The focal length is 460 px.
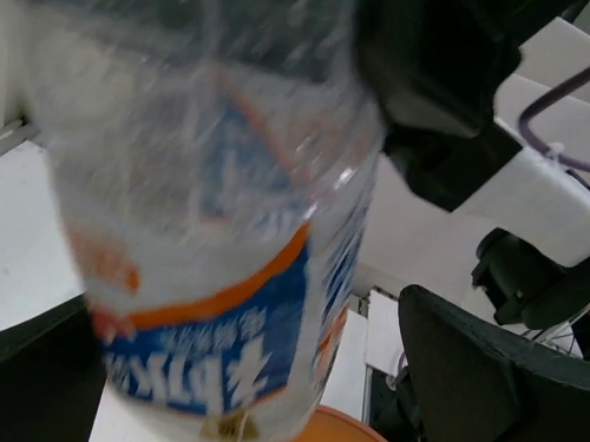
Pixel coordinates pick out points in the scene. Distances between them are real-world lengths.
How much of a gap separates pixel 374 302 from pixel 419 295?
798 millimetres

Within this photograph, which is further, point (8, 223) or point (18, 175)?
point (18, 175)

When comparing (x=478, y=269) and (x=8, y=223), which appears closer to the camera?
(x=478, y=269)

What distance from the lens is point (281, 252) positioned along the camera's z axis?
86mm

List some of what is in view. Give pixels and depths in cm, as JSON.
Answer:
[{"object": "held bottle", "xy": [227, 246], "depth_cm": 8.1}]

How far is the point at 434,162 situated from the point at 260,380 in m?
0.171

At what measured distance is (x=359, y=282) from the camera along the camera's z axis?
3.082ft

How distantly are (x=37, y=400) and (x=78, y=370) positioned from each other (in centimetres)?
2.0

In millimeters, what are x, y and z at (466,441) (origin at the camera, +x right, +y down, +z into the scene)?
(37, 47, 97)

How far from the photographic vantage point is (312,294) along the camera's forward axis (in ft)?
0.322

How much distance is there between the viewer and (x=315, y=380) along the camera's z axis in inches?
4.85

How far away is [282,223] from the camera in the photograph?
0.275 feet

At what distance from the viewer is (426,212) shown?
83.5 cm

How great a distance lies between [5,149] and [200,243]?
832 mm

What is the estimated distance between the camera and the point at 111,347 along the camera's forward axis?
100 mm

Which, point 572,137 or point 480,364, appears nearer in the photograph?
point 480,364

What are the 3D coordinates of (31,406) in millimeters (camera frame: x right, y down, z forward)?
(-56, 39, 93)

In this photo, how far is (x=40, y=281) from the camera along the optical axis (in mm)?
604
